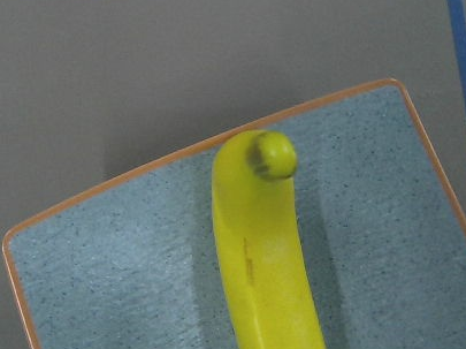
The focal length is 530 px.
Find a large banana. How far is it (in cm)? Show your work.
Location: (253, 212)
Endpoints: (219, 263), (300, 250)
Size in the image = sqrt((300 - 219)^2 + (263 - 250)^2) = 82 px
Real size: about 3.6 cm
Distance = focal length * real size / size in the image = 530 * 3.6 / 82 = 23.3 cm
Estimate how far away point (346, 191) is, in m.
0.268
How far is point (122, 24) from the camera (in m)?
0.325
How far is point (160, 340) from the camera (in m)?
0.247
